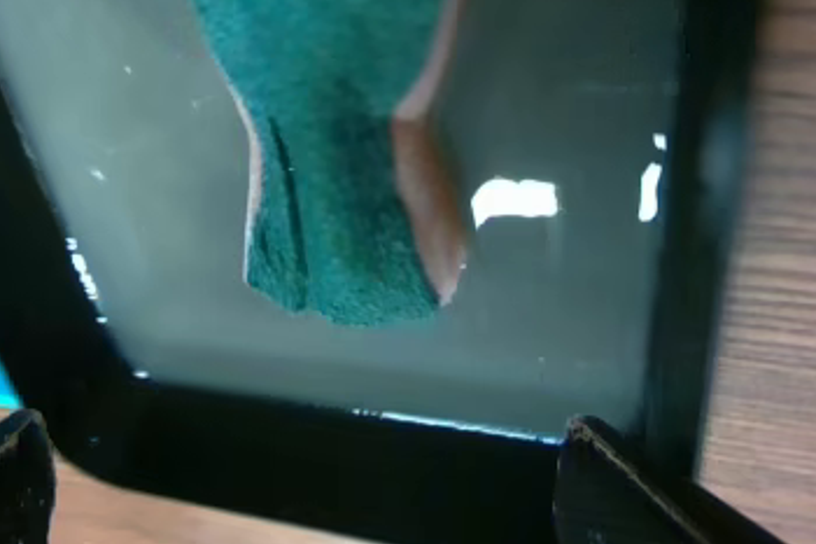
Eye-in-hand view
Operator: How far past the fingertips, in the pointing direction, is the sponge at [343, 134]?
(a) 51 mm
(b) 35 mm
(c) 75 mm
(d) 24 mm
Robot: (c)
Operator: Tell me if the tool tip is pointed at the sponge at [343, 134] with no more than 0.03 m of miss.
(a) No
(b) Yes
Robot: (b)
